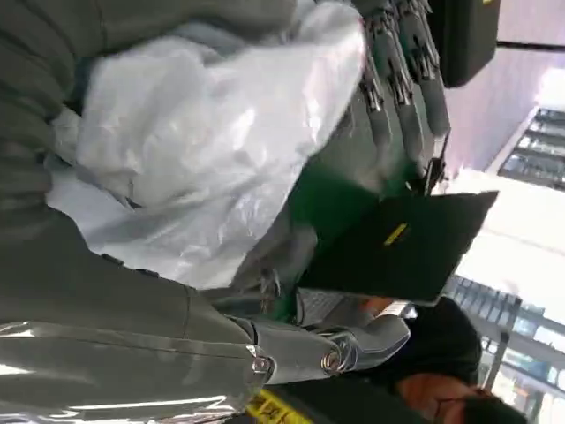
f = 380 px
How much distance separates the camera from the point at [334, 309], in inches? Leave out the unit. 31.4
How much distance separates the camera from the point at [273, 404], in inches? Leave out the unit. 12.3
How much distance separates the camera from the point at [297, 235], in inches? Leave out the unit. 22.8
How much distance separates the camera from the point at [311, 314], in inches? Leave out the unit. 27.9
How much distance separates the camera from the point at [304, 229], in inches? Leave out the unit. 23.3
What distance is there between the point at [311, 314] and the point at [297, 235], in inches? Leave out the unit. 8.1
